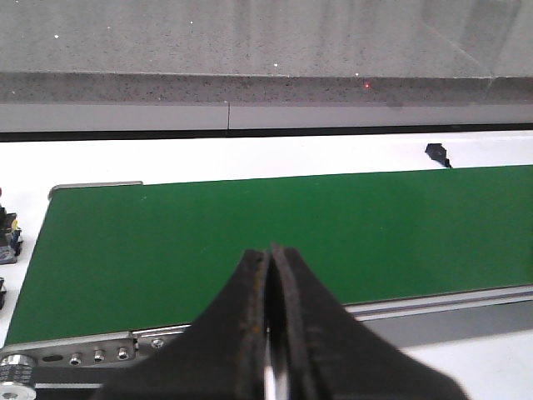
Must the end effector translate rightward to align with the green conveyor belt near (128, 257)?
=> No
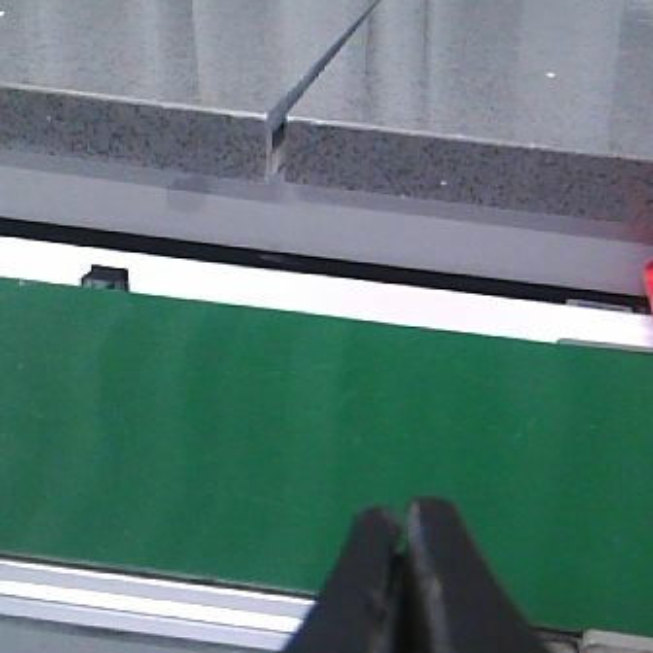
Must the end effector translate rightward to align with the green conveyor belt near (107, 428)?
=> No
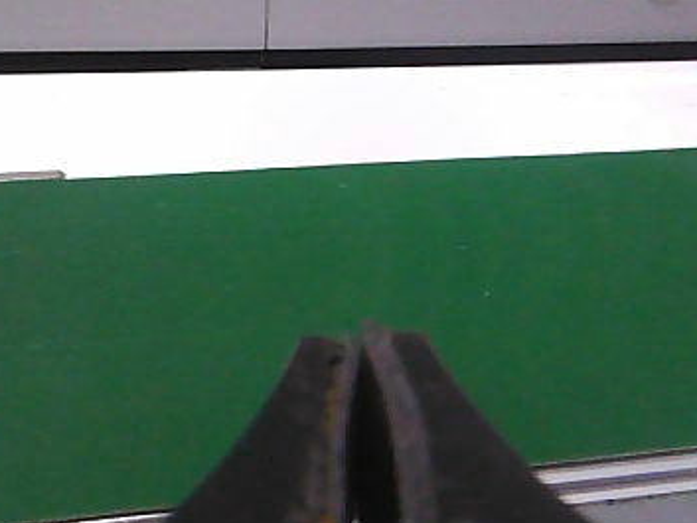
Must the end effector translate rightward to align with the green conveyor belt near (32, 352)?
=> No
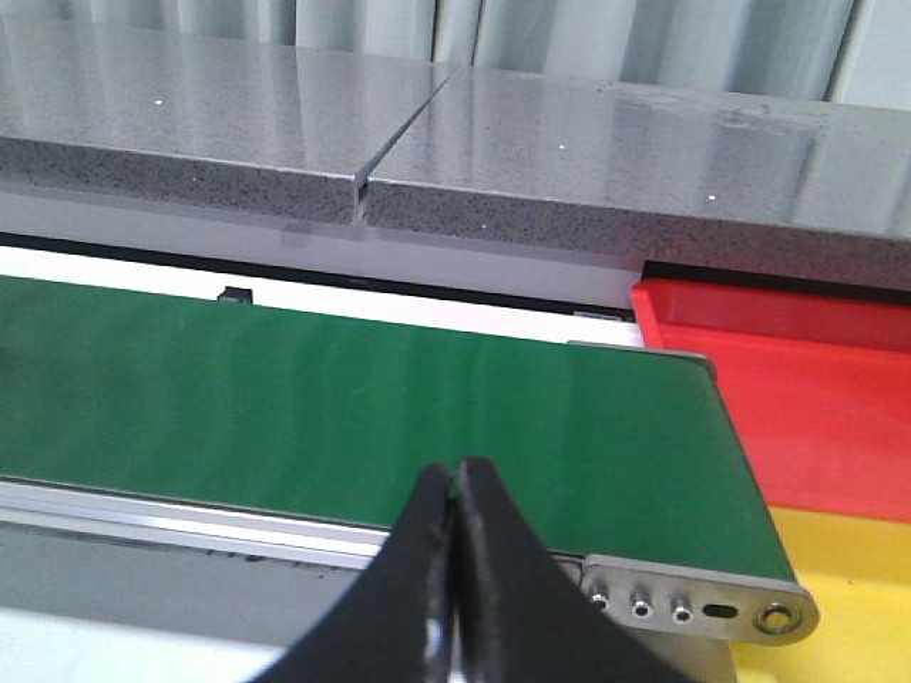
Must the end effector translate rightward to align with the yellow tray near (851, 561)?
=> Yes
